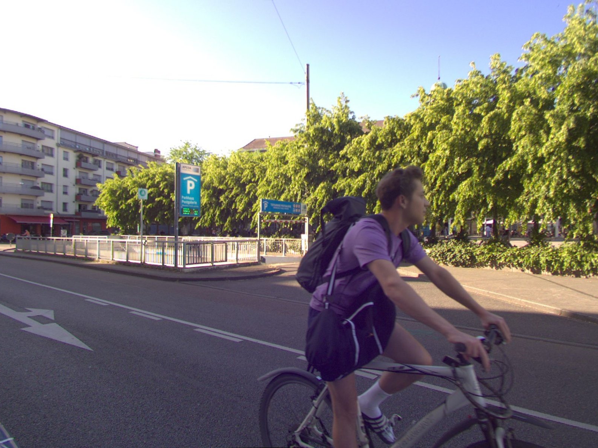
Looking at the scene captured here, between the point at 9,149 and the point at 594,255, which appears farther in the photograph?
the point at 9,149

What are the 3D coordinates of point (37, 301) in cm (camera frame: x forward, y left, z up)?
(770, 568, -163)

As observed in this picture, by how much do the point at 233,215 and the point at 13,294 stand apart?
1966 cm

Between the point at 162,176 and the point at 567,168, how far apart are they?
29.2 meters

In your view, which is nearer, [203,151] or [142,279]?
[142,279]

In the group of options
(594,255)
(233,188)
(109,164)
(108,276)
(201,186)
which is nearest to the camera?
(594,255)

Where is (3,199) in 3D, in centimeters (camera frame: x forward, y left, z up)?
(4947, 4162, 338)

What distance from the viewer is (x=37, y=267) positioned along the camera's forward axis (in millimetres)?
15976

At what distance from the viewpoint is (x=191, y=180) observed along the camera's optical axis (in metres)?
14.3

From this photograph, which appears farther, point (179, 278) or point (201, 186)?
point (201, 186)

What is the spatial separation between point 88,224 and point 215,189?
47.5m

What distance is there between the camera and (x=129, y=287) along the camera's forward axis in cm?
1033

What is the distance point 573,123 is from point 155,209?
3010cm

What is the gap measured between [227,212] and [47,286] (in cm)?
1826

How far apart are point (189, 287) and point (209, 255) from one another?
3.24 meters

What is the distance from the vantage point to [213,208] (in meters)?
28.3

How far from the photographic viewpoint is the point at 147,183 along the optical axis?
33422mm

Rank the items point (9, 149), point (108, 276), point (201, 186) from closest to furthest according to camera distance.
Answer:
point (108, 276) → point (201, 186) → point (9, 149)

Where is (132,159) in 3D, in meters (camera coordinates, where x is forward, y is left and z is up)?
(76.67, 35.31, 13.36)

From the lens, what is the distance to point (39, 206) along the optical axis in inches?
2150

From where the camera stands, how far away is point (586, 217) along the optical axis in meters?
11.7

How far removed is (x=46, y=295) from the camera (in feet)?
27.9

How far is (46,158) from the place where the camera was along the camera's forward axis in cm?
5581
